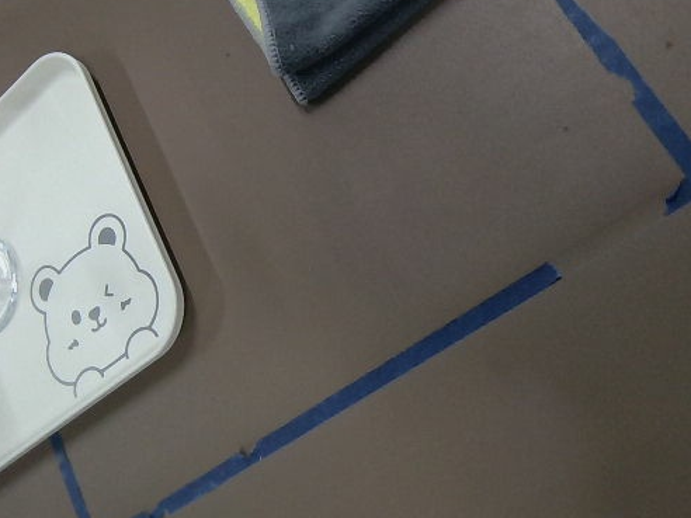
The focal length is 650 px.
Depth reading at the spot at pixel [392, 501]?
0.319 m.
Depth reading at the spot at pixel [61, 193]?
0.438 m.
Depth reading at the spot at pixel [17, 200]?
0.457 m.
